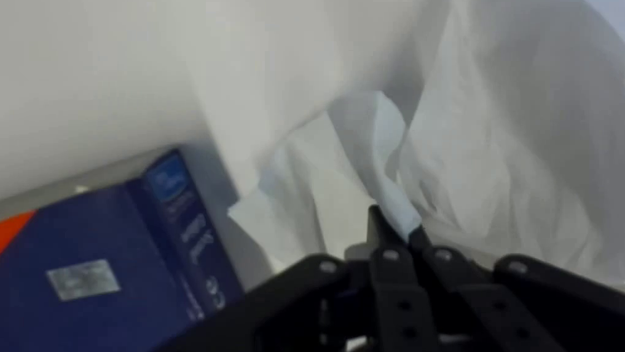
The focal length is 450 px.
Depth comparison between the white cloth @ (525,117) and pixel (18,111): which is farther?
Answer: Pixel (18,111)
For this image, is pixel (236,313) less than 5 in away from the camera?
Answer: Yes
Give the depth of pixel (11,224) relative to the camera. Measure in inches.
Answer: 6 in
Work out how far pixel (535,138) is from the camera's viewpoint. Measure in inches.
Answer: 7 in
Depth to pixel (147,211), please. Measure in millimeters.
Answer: 159 mm
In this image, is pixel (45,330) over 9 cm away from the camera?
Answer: Yes
